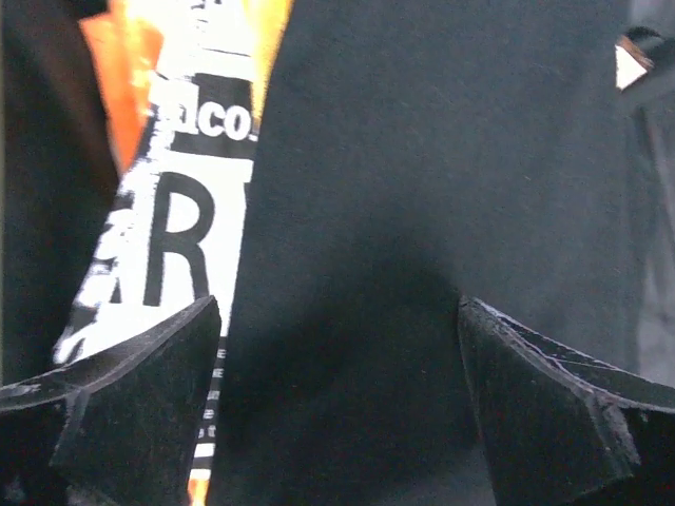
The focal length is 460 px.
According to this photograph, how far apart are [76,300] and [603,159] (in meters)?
0.206

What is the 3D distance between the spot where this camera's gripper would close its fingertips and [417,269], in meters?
0.030

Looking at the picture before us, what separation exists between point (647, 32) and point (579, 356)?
31.0cm

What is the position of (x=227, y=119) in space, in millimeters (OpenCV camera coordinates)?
(-43, -53, 180)

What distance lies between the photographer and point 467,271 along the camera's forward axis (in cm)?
15.9

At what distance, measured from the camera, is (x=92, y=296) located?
0.161 m

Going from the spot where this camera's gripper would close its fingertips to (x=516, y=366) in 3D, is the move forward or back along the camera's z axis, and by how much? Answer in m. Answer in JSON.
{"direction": "back", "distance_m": 0.056}

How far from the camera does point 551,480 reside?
0.257 feet

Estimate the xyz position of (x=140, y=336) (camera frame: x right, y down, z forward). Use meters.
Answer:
(-0.046, 0.019, 0.106)

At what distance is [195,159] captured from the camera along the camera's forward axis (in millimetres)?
178

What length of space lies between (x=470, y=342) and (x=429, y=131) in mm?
73

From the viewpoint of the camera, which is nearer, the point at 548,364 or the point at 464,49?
the point at 548,364

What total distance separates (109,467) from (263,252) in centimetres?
7.6

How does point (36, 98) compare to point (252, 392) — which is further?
point (36, 98)

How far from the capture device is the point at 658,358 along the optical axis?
0.303 metres

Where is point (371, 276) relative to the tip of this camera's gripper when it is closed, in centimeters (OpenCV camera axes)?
(1.1, -1.0, 0.0)

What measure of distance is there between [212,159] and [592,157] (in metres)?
0.150

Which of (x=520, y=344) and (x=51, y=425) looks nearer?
(x=51, y=425)

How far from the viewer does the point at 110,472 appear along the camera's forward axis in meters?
0.075

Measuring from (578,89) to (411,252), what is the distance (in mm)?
97

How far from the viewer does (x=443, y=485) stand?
154 millimetres

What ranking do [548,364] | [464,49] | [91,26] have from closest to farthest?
1. [548,364]
2. [464,49]
3. [91,26]

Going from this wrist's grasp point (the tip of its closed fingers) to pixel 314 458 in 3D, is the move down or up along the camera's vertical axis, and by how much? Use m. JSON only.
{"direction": "down", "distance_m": 0.048}

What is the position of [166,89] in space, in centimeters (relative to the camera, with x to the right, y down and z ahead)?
(-6.7, -6.4, 17.8)

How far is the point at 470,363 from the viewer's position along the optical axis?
0.418ft

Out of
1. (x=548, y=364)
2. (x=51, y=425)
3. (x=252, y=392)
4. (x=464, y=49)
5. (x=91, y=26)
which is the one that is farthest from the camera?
(x=91, y=26)

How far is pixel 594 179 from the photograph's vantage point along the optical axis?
0.585 ft
